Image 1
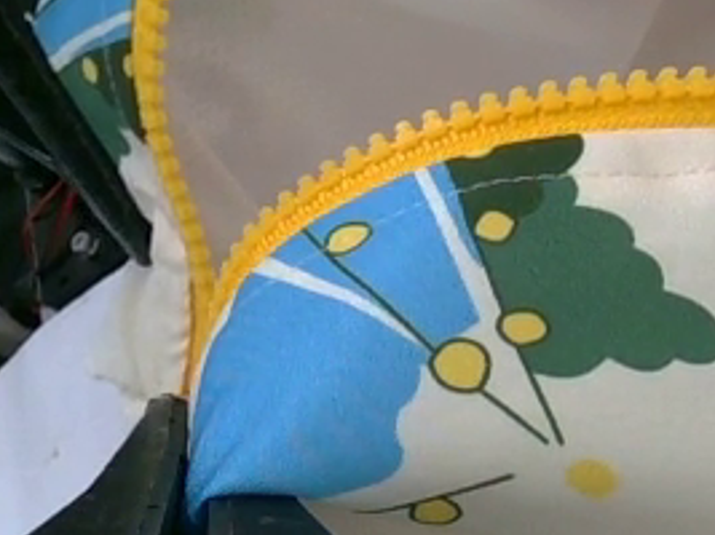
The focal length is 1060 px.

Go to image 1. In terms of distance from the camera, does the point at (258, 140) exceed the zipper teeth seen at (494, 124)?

yep

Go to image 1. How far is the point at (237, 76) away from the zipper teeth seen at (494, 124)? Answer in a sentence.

In the real scene, the point at (237, 76) and the zipper teeth seen at (494, 124) are separated by 5.7 cm, point to point.

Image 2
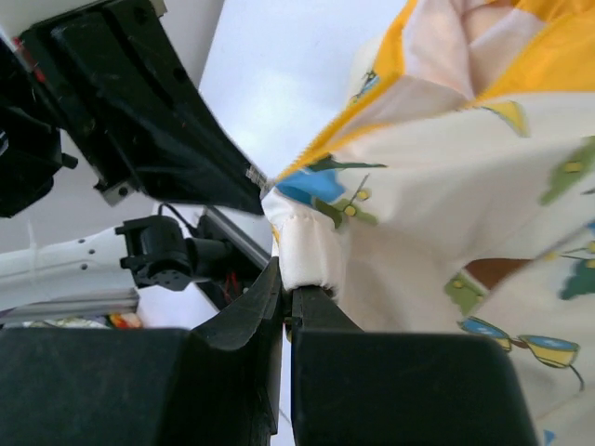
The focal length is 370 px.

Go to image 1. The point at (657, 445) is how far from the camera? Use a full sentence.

The distance between the camera and the point at (657, 445) comes out to 11.7 cm.

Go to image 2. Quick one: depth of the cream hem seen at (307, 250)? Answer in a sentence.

The cream hem seen at (307, 250) is at a depth of 11.9 cm.

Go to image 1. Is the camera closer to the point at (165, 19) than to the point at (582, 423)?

nope

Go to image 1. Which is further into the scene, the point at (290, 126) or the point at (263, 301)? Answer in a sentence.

Measured from the camera, the farther of the point at (290, 126) and the point at (263, 301) is the point at (290, 126).

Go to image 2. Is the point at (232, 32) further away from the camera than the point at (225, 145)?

yep

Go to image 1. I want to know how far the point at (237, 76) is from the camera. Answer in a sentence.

The image puts the point at (237, 76) at a depth of 16.6 cm.

